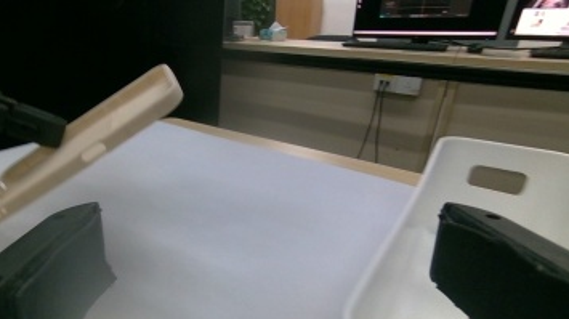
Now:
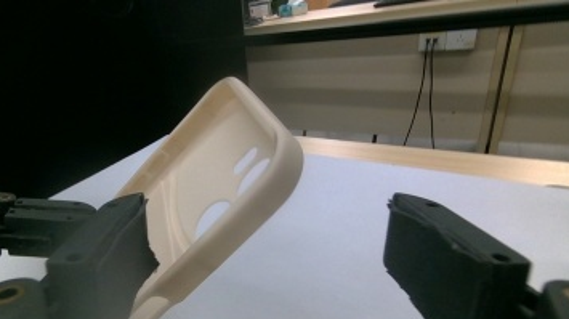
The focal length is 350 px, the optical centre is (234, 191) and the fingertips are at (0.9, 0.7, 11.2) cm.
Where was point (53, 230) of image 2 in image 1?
[40, 124]
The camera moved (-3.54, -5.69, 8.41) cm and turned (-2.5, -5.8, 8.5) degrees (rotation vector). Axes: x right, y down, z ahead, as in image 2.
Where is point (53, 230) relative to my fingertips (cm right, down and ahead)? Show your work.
Match in image 1: (40, 124)
Lens distortion: small
Without the rotation = (40, 124) rotated by (2.5, 5.8, -8.5) degrees = (74, 138)
Parallax in y = 138 - 230 = -92 px
Pixels from centre = 138 - 191 = -53 px
Depth = (focal length × move down - pixels from centre × move ahead) / parallax = (350 × (-5.69) - (-53) × 8.41) / (-92) = (-1991.5 - (-445.73)) / (-92) = -1545.77 / (-92) = 16.8 cm
Right of the camera = (x - centre x) × depth / focal length = (53 - 234) × 16.8 / 350 = -8.7 cm
Down from the camera = (y - centre y) × depth / focal length = (230 - 191) × 16.8 / 350 = 1.9 cm
Offset = (right, down, depth) - fingertips = (-8.7, 1.9, 16.8) - (0.9, 0.7, 11.2) = (-9.6, 1.2, 5.6) cm
Would the fingertips close on that exact spot? no
